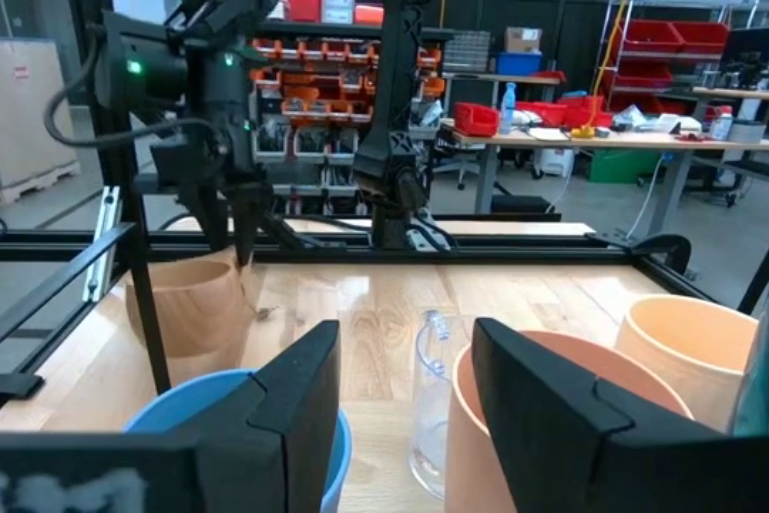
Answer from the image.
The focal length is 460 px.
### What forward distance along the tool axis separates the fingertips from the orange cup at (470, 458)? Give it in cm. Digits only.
1.9

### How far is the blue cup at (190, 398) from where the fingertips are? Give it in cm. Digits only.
11.4

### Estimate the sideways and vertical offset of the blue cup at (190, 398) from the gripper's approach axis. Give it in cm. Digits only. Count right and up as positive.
-7.9, -6.1

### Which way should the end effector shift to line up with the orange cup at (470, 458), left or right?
right

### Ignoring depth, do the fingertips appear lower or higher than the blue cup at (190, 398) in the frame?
higher

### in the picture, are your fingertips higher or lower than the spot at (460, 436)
higher

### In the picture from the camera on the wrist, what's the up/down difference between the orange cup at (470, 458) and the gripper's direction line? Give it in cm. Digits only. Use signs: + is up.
-5.5

